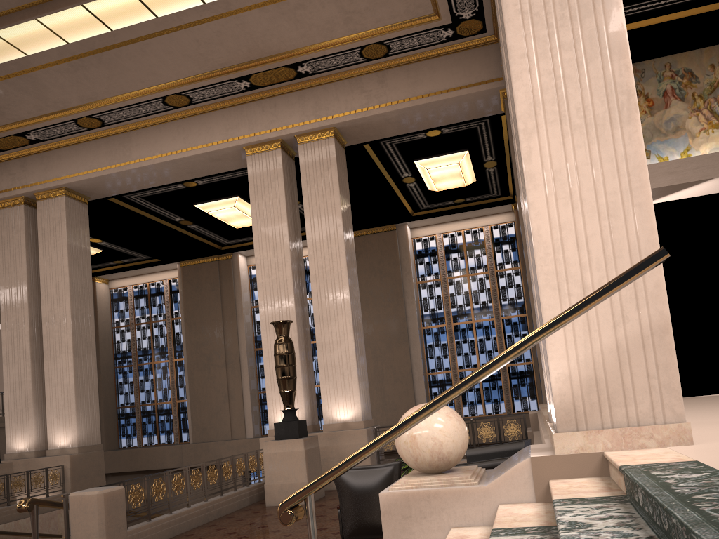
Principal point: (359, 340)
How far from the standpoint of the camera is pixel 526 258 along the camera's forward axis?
10072 millimetres

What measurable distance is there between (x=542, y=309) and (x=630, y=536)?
5.95 ft

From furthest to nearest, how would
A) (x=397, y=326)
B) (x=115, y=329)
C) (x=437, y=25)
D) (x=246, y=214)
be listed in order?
(x=115, y=329) → (x=397, y=326) → (x=246, y=214) → (x=437, y=25)

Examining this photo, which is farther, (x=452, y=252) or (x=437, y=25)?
(x=452, y=252)

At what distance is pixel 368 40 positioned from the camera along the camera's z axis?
10.1 meters

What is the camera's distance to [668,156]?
9673 mm

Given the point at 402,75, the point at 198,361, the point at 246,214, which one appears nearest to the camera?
the point at 402,75

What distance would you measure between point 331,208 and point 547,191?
7.59 metres

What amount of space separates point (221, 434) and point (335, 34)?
1222 cm

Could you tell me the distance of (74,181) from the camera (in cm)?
1237

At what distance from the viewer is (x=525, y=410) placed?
17.0 m

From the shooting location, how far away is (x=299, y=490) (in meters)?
3.36

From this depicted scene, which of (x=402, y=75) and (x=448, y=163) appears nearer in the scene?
(x=402, y=75)

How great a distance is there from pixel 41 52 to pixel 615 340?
9.94m

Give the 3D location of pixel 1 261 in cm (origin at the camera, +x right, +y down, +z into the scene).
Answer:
(-749, -165, 1293)

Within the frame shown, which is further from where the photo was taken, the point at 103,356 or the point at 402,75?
the point at 103,356

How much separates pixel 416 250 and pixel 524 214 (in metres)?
13.3

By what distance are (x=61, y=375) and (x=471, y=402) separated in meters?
10.5

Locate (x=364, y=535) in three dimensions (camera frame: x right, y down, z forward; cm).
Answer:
(4, 174, 553)

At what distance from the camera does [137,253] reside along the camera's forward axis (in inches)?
728

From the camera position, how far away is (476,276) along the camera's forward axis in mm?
17595

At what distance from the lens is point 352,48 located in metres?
10.2

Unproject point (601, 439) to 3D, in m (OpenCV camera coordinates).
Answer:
(1.40, 0.57, 3.57)
